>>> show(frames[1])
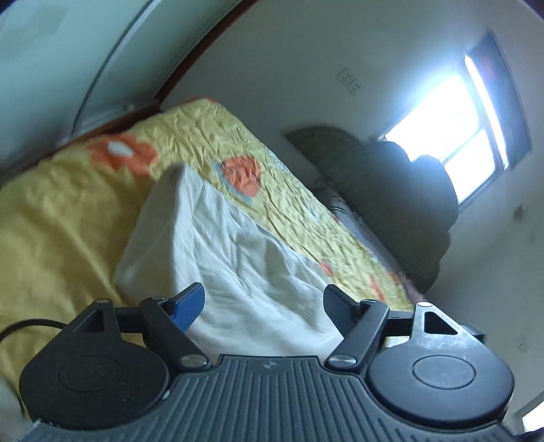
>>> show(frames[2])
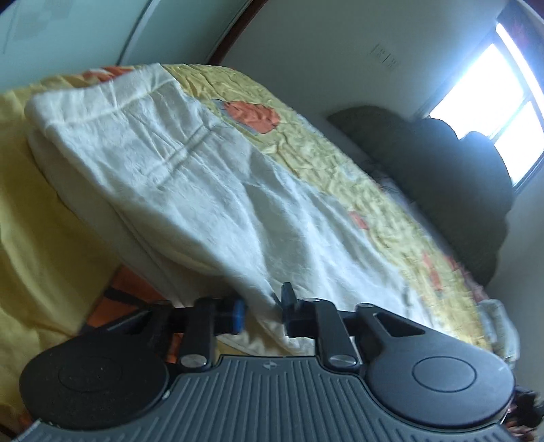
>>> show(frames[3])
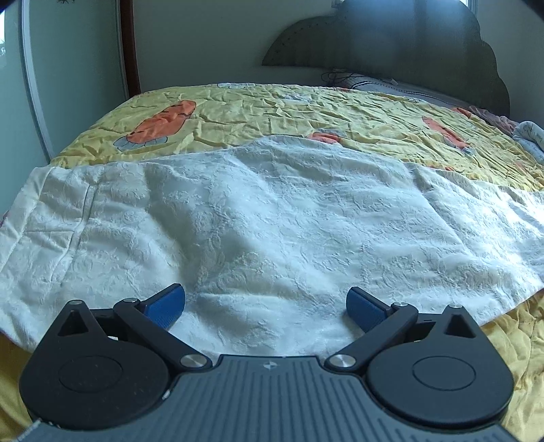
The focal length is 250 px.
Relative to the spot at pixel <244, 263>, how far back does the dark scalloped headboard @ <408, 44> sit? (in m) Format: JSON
{"value_m": 0.90}
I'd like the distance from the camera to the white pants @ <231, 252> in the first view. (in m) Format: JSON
{"value_m": 0.30}
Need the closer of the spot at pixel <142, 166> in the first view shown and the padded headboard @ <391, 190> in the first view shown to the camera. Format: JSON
{"value": "spot at pixel <142, 166> in the first view shown"}
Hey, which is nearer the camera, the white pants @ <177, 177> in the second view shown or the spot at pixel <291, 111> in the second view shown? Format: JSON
{"value": "white pants @ <177, 177> in the second view shown"}
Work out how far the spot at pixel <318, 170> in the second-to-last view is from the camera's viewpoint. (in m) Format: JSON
{"value_m": 0.46}
